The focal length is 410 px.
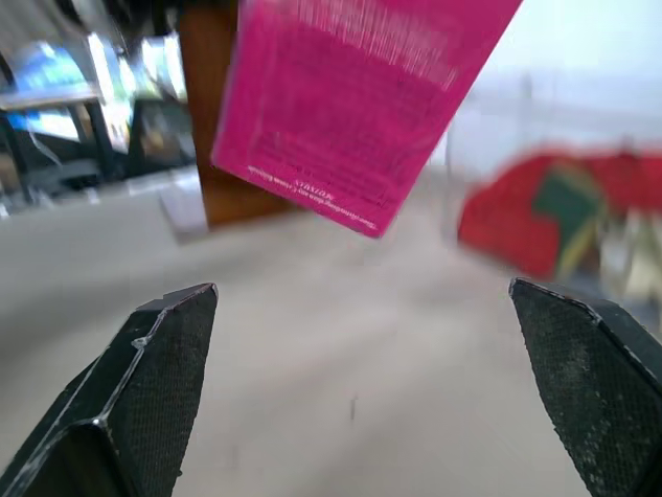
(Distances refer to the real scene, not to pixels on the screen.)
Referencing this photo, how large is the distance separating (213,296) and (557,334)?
0.08 meters

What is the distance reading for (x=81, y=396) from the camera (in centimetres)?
5.8

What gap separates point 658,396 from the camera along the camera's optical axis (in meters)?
0.06

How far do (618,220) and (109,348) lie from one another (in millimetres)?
397

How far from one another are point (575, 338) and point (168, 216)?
21.85 inches

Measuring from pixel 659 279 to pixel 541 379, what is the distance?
13.11 inches

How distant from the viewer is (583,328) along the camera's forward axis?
0.07m

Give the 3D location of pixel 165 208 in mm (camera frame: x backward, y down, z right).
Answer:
(-582, -57, -235)

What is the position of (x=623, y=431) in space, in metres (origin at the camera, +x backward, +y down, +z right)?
(-0.064, 0.028, 0.045)

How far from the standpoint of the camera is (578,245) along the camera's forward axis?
0.37m

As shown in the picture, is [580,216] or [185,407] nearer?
[185,407]

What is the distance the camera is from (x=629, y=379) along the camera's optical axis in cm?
6.3

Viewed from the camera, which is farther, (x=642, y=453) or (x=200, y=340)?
(x=200, y=340)

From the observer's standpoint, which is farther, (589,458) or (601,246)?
(601,246)

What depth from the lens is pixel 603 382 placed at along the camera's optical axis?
2.70 inches

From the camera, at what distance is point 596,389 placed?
0.07 m

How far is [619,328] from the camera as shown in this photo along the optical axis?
69mm

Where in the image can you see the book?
[351,92]
